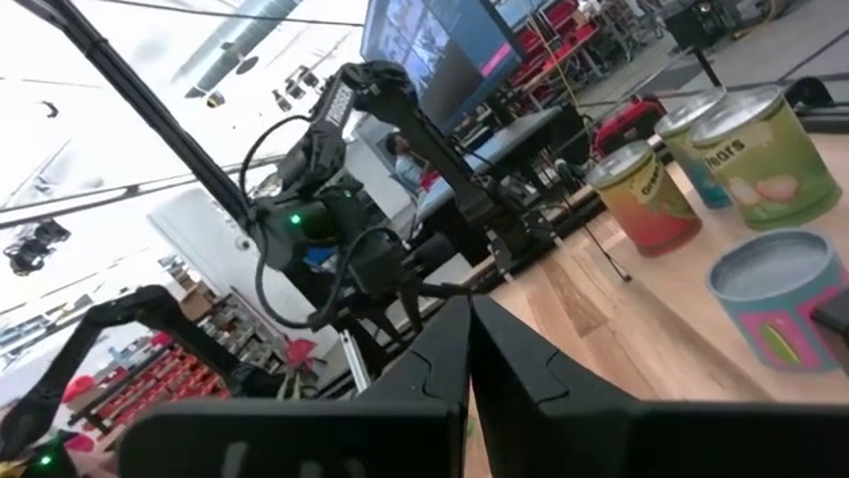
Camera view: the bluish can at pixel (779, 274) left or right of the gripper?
Right.
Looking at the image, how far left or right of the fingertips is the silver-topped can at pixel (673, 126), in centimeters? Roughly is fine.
23 centimeters to the right.
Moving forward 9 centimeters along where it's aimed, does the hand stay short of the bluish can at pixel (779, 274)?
Yes.
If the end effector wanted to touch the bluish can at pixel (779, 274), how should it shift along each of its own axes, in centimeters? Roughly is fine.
20 centimeters to the right, 5 centimeters down, 14 centimeters forward.
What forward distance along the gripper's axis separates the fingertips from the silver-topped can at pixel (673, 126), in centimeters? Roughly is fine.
~34 centimeters.
